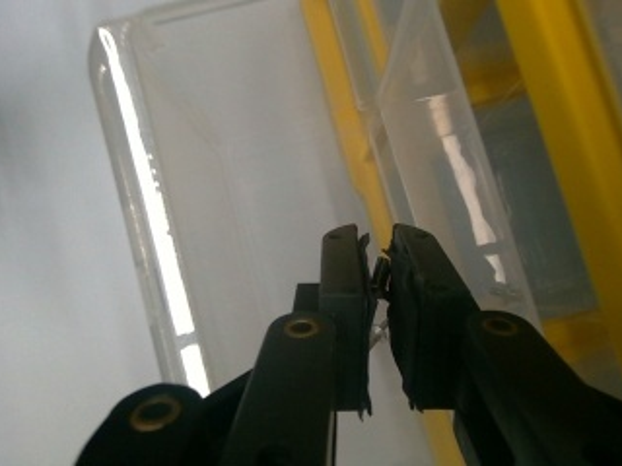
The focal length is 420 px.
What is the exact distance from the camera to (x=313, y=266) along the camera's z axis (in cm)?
28.1

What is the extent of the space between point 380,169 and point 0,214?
0.24 meters

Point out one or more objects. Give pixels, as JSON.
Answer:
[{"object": "open clear drawer", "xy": [240, 195]}]

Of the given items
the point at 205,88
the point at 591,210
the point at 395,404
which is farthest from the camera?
the point at 205,88

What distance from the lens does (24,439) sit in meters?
0.27

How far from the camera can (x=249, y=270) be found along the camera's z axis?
28.1 centimetres

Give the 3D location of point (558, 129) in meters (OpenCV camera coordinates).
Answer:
(0.047, -0.020, 0.077)

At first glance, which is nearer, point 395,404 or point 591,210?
point 591,210

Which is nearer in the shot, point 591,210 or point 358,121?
point 591,210

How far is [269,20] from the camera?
0.981 feet

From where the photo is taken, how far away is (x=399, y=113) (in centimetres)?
15.2

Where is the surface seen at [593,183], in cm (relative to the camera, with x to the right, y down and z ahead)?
(5.1, -0.9, 7.3)

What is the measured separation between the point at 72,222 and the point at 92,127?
0.07m

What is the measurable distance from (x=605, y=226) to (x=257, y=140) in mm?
243

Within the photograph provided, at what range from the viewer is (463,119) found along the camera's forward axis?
10.1 cm

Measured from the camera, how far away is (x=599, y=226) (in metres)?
0.07

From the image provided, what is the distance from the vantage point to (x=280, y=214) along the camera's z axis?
0.937 feet

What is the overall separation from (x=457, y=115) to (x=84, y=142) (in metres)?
0.27
